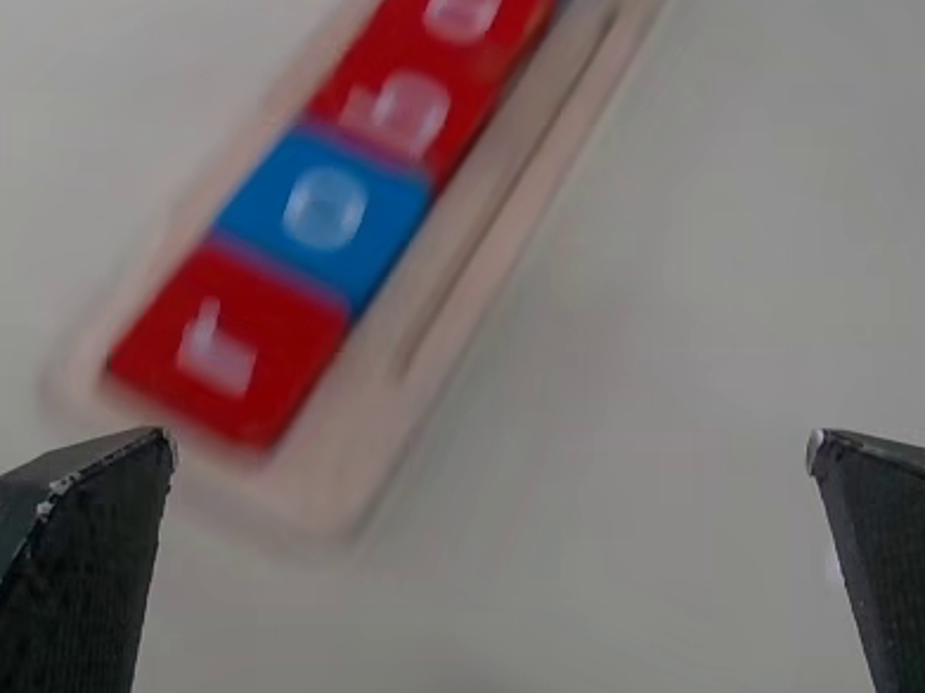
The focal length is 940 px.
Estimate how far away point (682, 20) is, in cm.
21.6
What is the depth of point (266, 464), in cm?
15.5
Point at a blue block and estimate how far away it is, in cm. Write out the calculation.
Pixel: (332, 214)
Edge pixels: (261, 166), (400, 252)
Size in pixels = sqrt((400 - 261)^2 + (252 - 166)^2) = 163 px
True size ≈ 3.1 cm
Depth = focal length * true size / size in pixels = 940 * 3.1 / 163 = 17.9 cm
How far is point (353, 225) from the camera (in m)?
0.170
